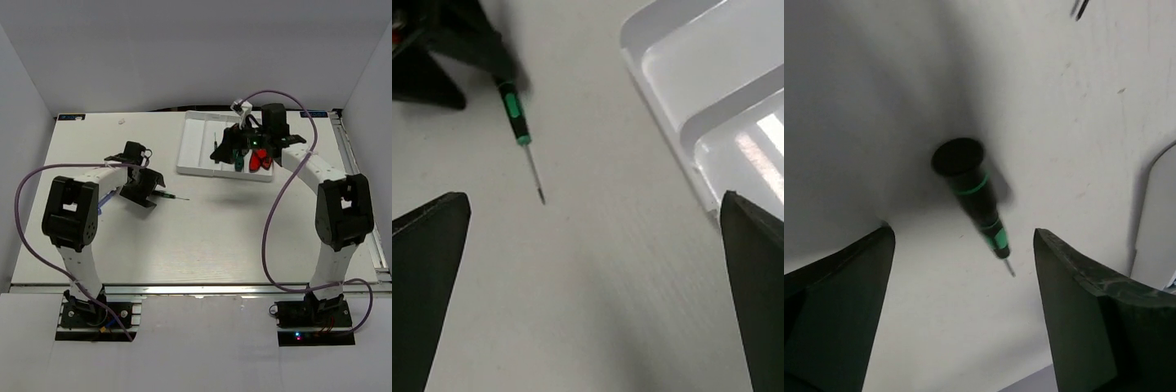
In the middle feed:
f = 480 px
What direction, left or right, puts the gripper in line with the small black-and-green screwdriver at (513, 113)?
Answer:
Left
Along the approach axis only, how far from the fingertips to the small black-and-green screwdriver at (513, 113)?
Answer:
169 mm
